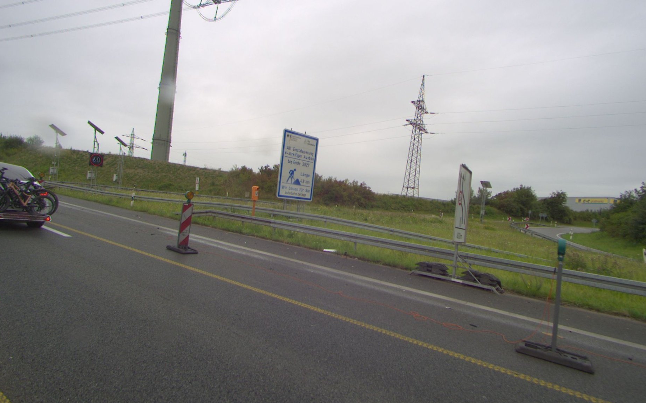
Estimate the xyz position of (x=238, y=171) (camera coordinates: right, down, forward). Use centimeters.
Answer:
(-1570, -540, 6421)

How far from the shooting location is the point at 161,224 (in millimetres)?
14349

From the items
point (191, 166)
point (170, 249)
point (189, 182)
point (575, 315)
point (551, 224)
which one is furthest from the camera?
point (551, 224)

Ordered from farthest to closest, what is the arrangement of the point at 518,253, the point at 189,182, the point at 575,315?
1. the point at 189,182
2. the point at 518,253
3. the point at 575,315

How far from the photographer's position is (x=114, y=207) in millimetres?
20690

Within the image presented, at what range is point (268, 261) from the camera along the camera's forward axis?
8.83m

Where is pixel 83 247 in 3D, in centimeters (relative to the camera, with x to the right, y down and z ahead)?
(-522, 97, 753)

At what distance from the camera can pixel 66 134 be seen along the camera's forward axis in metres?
37.0

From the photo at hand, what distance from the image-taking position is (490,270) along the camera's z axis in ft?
34.1

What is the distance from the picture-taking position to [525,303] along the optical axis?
7.55 m

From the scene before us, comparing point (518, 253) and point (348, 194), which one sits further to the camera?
point (348, 194)

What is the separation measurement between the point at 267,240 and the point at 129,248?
238 inches

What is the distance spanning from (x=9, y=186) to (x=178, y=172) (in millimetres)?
57359

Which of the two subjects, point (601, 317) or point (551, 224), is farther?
point (551, 224)

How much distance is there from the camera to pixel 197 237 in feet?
37.9

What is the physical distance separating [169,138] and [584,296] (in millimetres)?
82114

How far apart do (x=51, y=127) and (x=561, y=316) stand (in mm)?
46521

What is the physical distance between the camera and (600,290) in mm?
8899

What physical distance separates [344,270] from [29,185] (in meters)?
7.65

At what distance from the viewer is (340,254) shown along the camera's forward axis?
11.8 meters

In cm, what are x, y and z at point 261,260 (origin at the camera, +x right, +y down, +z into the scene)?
(-156, 146, 881)

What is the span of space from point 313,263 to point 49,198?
675cm
